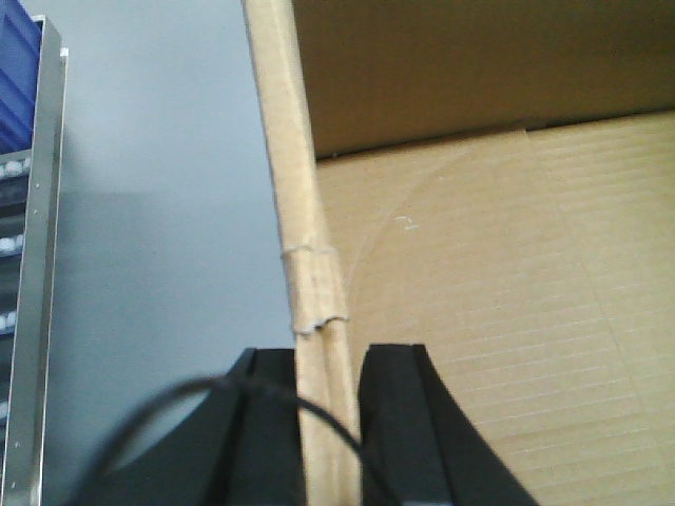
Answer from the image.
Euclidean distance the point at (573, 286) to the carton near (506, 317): 5 centimeters
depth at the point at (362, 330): 30 centimeters
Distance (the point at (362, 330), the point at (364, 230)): 6 centimeters
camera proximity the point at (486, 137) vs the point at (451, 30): The point at (451, 30)
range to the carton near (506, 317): 29 centimeters
